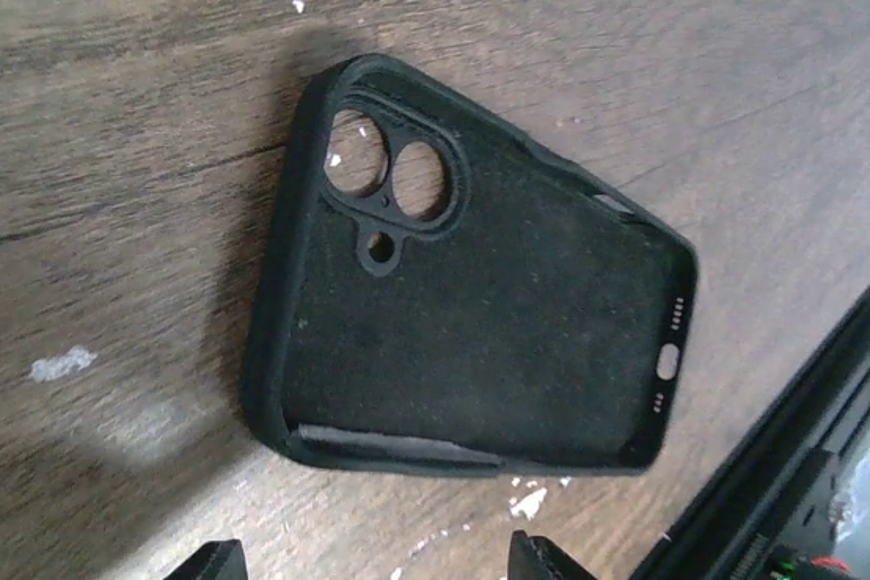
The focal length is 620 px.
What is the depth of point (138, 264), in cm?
9.8
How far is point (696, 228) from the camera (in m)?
0.216
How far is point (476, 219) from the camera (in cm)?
14.3
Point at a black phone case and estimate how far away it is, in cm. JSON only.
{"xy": [509, 334], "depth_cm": 15.6}
